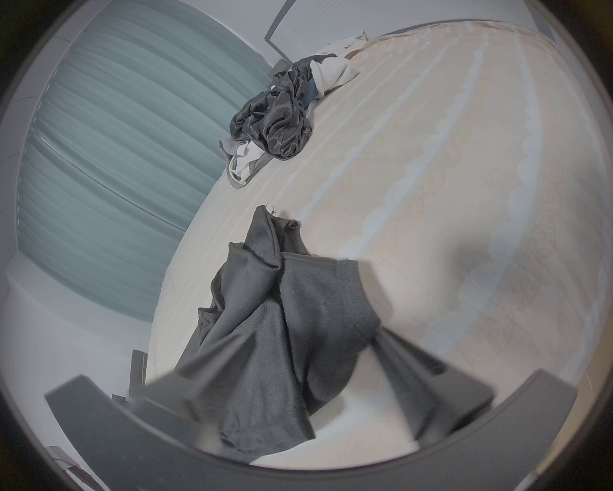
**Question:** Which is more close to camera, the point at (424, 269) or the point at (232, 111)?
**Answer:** point at (424, 269)

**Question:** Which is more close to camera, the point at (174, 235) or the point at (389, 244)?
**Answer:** point at (389, 244)

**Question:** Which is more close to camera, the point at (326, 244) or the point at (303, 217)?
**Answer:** point at (326, 244)

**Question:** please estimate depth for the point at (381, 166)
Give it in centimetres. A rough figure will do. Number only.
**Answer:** 13

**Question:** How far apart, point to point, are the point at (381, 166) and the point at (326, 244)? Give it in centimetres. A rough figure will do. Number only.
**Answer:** 9

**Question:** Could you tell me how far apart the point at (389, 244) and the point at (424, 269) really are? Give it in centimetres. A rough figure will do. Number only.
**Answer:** 3

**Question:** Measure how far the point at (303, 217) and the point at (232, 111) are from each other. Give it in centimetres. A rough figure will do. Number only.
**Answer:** 156

